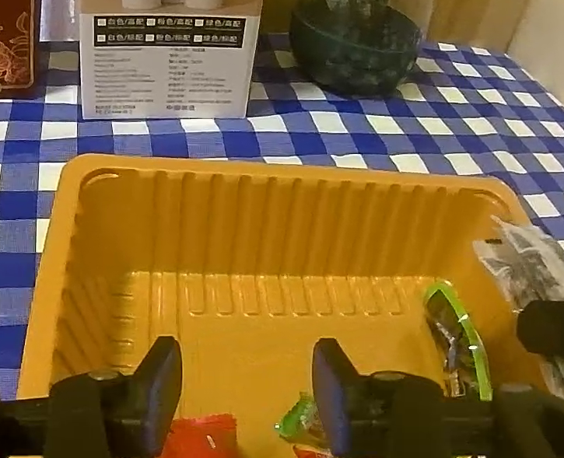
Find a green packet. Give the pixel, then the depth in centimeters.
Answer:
(457,338), 30.7 centimeters

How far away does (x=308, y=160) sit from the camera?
0.444 meters

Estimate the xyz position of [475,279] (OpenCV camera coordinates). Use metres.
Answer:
(0.123, 0.033, 0.355)

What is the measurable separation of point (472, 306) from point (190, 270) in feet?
0.584

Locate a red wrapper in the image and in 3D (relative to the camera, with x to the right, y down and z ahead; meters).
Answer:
[201, 455], at (-0.033, 0.095, 0.229)

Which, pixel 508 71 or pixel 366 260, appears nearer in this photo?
pixel 366 260

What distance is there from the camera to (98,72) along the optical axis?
407mm

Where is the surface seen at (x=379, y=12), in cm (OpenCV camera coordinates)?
(8.3, -18.1, 46.1)

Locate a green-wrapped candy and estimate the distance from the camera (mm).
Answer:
(299, 413), 273 mm

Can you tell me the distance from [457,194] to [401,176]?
0.039 meters

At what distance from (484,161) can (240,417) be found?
1.086 feet

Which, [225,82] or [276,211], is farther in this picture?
[225,82]

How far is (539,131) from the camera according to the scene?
56.6 cm

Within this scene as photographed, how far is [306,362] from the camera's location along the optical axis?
31.4cm

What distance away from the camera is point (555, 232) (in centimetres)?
44.5

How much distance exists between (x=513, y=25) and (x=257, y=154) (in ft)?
1.500

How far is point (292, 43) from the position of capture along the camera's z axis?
52.3 centimetres

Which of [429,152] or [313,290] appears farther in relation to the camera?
[429,152]

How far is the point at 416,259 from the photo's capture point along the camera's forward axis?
1.206 ft

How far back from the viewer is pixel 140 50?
1.323ft

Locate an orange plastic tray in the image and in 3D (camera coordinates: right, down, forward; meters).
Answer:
(280, 173), at (-0.001, -0.031, 0.326)
